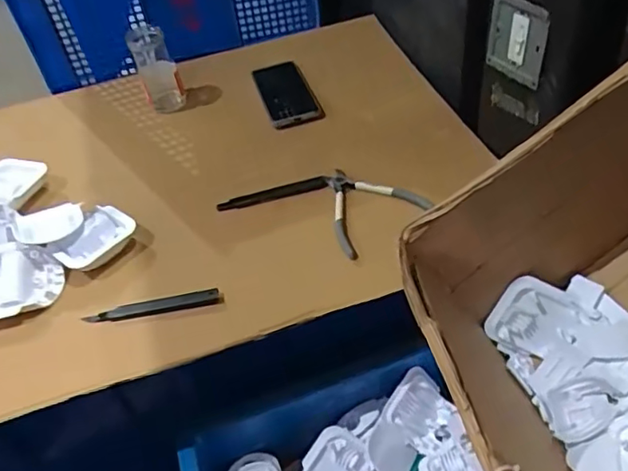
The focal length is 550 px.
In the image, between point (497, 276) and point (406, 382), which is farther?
point (406, 382)

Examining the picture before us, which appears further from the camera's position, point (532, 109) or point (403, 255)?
point (532, 109)

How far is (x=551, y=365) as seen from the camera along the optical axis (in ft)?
2.00

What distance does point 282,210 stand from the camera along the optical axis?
0.70 metres

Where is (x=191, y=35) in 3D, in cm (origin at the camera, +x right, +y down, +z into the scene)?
(-24.8, -40.4, 110.3)

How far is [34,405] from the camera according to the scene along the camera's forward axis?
544mm

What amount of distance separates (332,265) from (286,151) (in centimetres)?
22.0

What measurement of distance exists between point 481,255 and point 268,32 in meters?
0.63

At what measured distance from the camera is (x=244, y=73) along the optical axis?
0.87 meters

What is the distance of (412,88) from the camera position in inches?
29.68

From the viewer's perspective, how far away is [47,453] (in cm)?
88.2

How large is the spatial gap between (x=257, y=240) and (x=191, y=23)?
60.1 cm

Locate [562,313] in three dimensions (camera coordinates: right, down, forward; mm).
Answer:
(276, 86, 617)

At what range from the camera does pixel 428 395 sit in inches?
29.63

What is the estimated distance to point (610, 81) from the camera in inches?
17.47

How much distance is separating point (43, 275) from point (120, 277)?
0.09 metres

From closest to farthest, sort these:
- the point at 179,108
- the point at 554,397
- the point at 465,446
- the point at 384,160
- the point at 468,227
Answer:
the point at 468,227 < the point at 554,397 < the point at 465,446 < the point at 384,160 < the point at 179,108

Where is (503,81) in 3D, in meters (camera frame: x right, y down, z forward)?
(0.217, -0.175, 0.618)

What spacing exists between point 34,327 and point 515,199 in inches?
20.32

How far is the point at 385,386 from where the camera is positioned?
0.75 meters

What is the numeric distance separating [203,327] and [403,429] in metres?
0.32

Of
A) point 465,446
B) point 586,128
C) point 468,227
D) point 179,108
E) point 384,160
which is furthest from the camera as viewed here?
point 179,108
